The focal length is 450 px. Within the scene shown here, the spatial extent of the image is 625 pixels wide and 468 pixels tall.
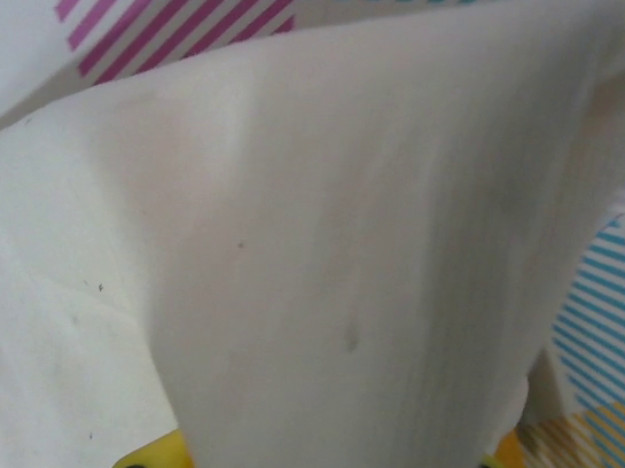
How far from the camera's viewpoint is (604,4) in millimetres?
172

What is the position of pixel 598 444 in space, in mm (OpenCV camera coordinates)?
(174, 128, 274)

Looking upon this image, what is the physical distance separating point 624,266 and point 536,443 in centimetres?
15.5

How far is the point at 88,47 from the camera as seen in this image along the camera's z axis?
0.579 feet

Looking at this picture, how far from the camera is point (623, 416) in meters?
0.257

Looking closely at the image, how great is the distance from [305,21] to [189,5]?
45 mm

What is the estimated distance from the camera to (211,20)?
0.572 ft

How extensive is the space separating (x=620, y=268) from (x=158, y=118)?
256 mm

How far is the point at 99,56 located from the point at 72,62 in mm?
12

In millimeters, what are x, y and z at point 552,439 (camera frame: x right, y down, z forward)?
(167, 144, 314)

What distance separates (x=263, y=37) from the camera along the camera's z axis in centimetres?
18.3

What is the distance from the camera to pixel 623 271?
25.6 centimetres

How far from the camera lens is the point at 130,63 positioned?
185mm

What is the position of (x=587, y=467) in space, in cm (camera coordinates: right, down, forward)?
(17.3, 14.7, 28.3)

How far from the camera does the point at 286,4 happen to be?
0.173 m

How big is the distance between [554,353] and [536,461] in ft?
0.288

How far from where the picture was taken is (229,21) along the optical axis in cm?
17.6
